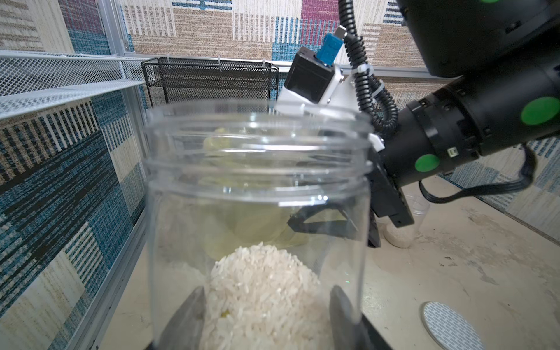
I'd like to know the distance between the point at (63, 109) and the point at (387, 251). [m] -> About 0.709 m apart.
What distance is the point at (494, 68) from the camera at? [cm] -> I'd say 12.8 cm.
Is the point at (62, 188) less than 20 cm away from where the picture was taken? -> no
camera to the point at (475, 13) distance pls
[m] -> It's about 0.114 m away.
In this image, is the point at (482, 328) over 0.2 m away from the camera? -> yes
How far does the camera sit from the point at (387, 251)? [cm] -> Estimated at 45.6 cm.
